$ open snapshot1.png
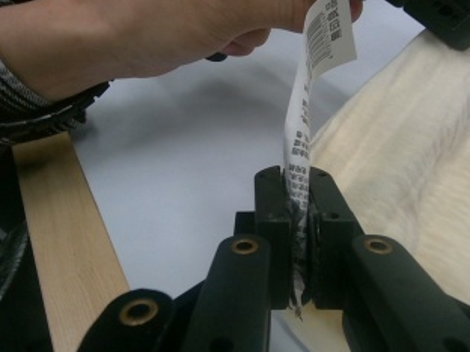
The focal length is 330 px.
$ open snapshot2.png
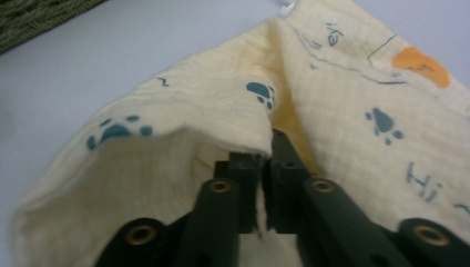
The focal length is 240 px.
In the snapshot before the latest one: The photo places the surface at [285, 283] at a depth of 7.9 cm.
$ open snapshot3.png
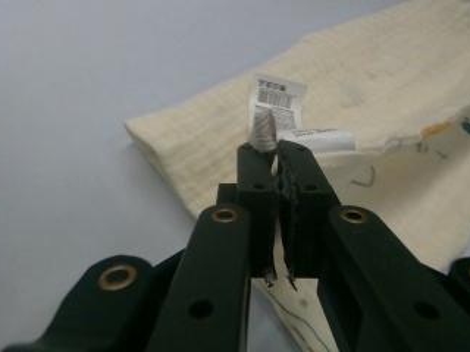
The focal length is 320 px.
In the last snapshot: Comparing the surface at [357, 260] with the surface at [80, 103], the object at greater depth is the surface at [80, 103].
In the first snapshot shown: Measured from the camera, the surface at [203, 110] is 24.1 cm away.
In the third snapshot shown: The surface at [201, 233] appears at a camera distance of 7.2 cm.
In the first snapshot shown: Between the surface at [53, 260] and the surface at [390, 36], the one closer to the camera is the surface at [53, 260].
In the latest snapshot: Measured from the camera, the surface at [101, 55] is 22.4 cm away.
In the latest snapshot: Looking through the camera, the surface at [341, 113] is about 20.0 cm away.
